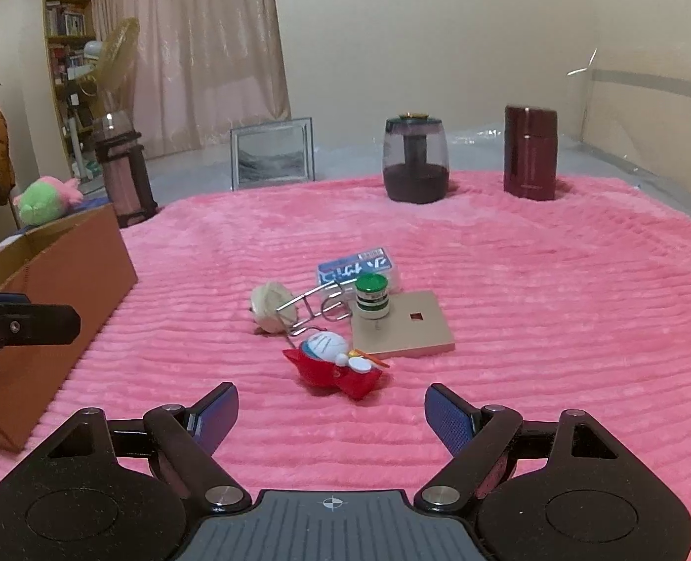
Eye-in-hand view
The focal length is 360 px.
### Checking: how far is the point at (180, 68) from my camera right now in centimetres? Format: JSON
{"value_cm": 186.0}

### depth check: the red-and-white cat toy seen at (336, 362) vs the tan flat square box seen at (407, 330), which is farther
Format: JSON
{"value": "tan flat square box"}

### the green-capped bottle seen at (371, 296) vs the maroon flask seen at (529, 152), which is further away
Format: JSON
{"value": "maroon flask"}

### From the green-capped bottle seen at (371, 296), how far is the pink thermos seen at (123, 172) in centimetres? Format: JSON
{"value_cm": 71.2}

### Say how far the red-and-white cat toy seen at (336, 362) is from the pink blanket seen at (555, 305). [centimetres] Format: JSON
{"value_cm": 24.9}

### I'm wondering how far the open cardboard box seen at (52, 295) is from the tan flat square box seen at (407, 330). [centimetres] Format: JSON
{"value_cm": 37.4}

### How much distance separates the camera from the pink thermos seen at (123, 172) in centimetres? Format: JSON
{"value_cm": 72.2}

### Which is further into the scene, the cream wall plug seen at (270, 305) or the point at (129, 35)? Format: JSON
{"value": "point at (129, 35)"}

